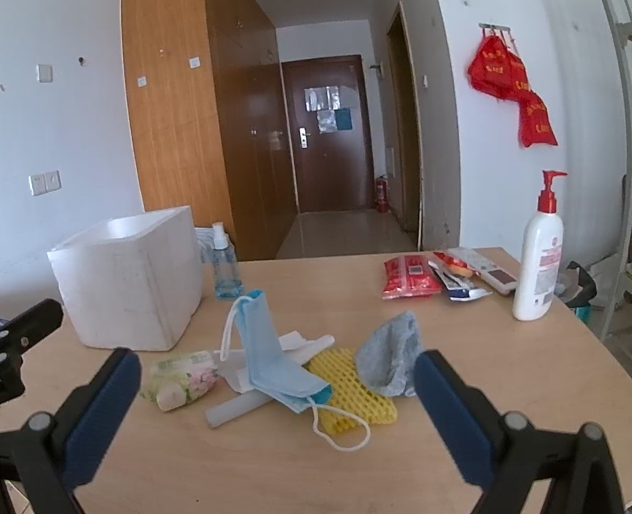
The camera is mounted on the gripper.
From the camera, how far is the blue spray bottle near (225, 267)?
=> By my estimate, the blue spray bottle near (225, 267) is 51.5 centimetres from the camera.
Which one's nearer, the white foam box near (129, 280) or point (227, 153)?
=> The nearer to the camera, of the white foam box near (129, 280) and point (227, 153), is the white foam box near (129, 280).
Depth to the grey cloth near (388, 358), please.
=> The estimated depth of the grey cloth near (388, 358) from the camera is 30.4 centimetres.
What distance is the white foam tube near (238, 409) from the camera at?
=> The camera depth at the white foam tube near (238, 409) is 28.4 centimetres.
Work out how far the lotion pump bottle near (540, 262) is from the camera's viewpoint.
=> In this image, the depth of the lotion pump bottle near (540, 262) is roughly 34.4 centimetres.
Tell me how far into the scene the blue face mask near (276, 363) sits, measured from the camera.
=> By my estimate, the blue face mask near (276, 363) is 32.1 centimetres from the camera.
